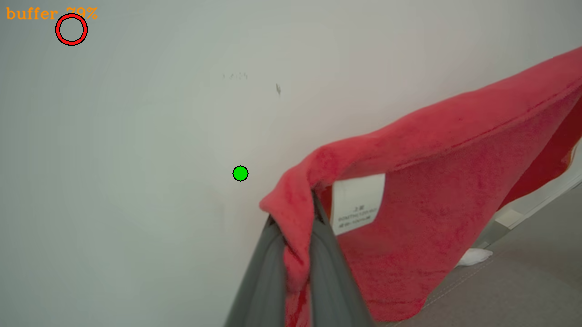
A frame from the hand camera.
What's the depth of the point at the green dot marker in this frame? 21.3 centimeters
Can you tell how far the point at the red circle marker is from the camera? 19.5 centimeters
